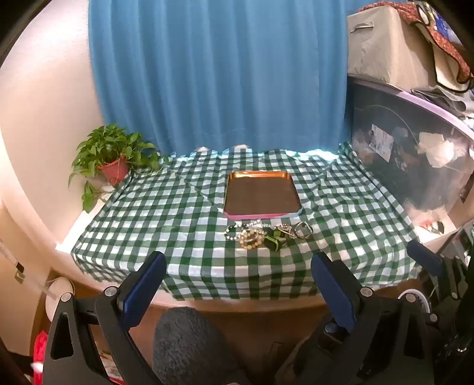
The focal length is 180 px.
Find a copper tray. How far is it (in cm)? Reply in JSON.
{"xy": [254, 194], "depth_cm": 65.0}
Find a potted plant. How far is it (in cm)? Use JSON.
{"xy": [111, 151], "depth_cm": 65.2}
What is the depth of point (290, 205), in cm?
59.0
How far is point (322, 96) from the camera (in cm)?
67.2
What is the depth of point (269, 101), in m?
0.70
